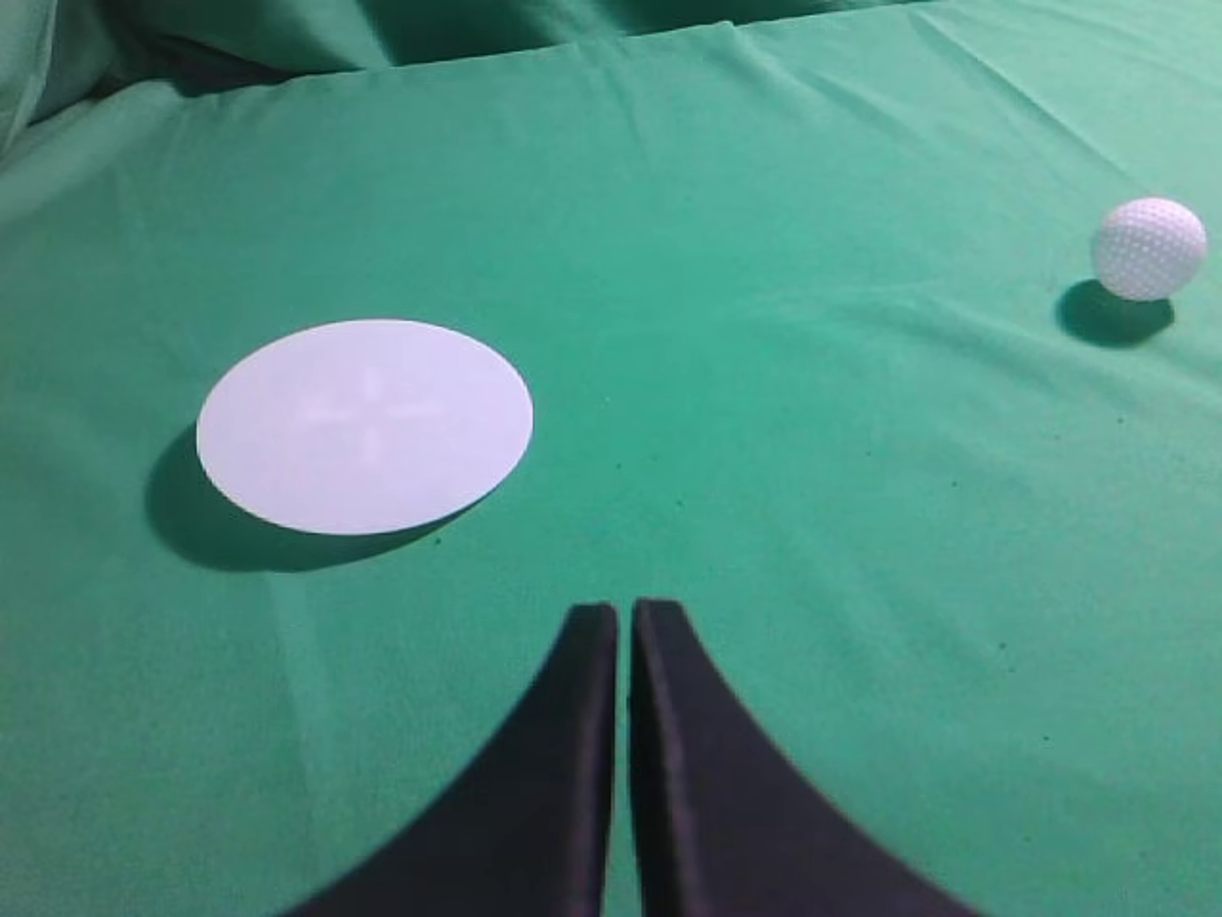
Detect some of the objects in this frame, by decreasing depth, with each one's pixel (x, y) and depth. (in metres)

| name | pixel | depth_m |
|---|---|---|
| white golf ball | [1142, 251] | 0.359 |
| white round plate | [369, 426] | 0.343 |

